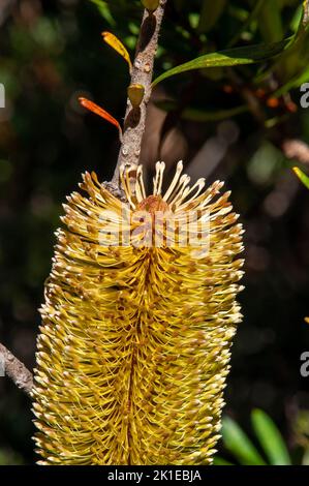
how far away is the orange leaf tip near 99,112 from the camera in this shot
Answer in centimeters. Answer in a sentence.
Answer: That's 44.9 cm.
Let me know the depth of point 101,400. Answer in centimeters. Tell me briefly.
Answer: Somewhere near 46.7 cm.
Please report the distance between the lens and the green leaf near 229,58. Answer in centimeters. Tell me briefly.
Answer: Approximately 45.6 cm.
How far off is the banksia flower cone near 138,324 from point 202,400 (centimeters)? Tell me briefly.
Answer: Best guess: 3.5 cm.
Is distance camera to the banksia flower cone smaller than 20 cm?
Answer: nope
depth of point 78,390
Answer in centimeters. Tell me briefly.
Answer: Close to 46.6 cm.
